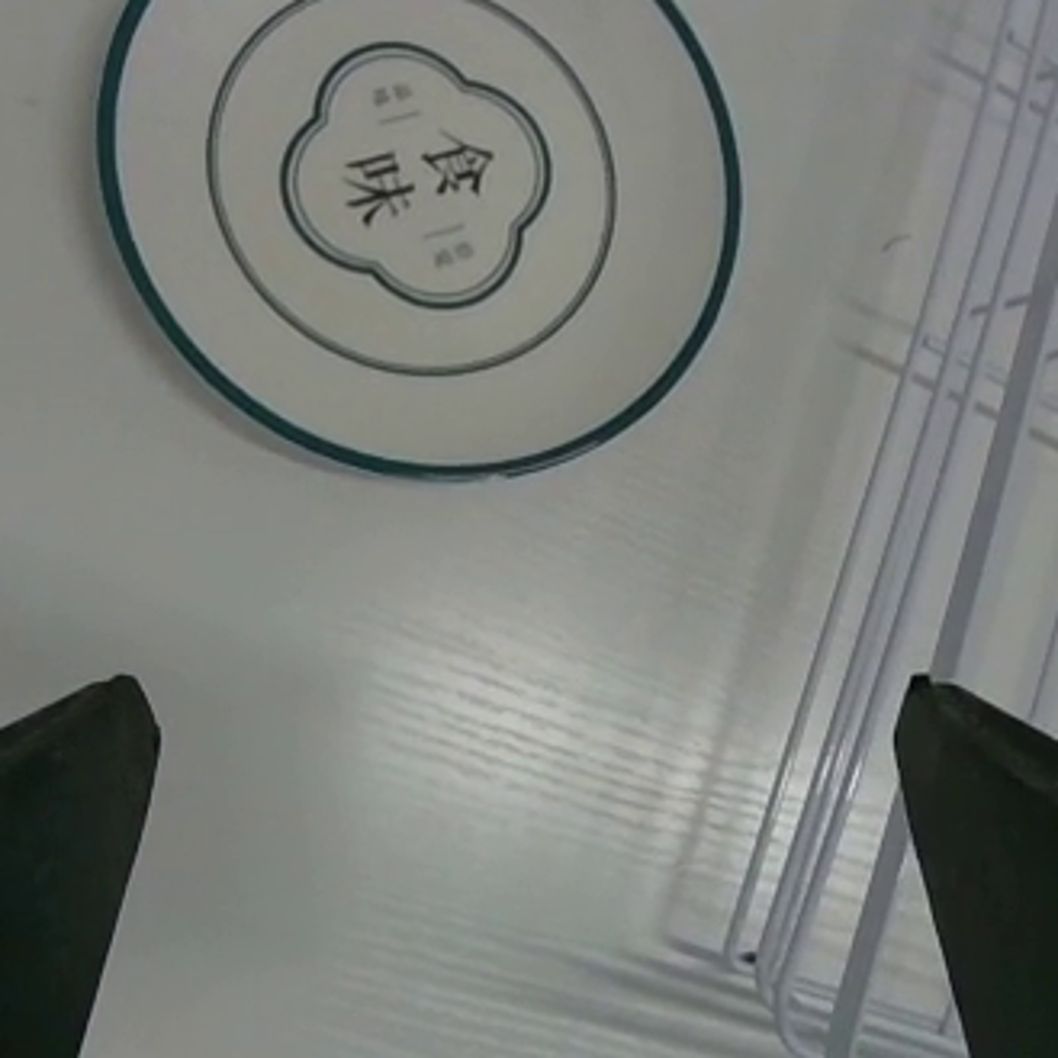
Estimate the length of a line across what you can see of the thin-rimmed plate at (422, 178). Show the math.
Physical size ≈ 18.4 cm
Opposite edges: (101, 165), (734, 165)
Size in pixels = 734 - 101 = 633 px
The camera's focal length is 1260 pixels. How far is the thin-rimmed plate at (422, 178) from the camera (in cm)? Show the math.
Distance from the camera = focal length · physical size / size in pixels = 1260 · 18.4 / 633 = 36.6 cm
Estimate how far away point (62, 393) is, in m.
0.33
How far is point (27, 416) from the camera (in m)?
0.33
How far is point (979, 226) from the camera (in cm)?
42.1
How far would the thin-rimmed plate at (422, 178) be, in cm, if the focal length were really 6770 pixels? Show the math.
Distance from the camera = focal length · physical size / size in pixels = 6770 · 18.4 / 633 = 196.8 cm
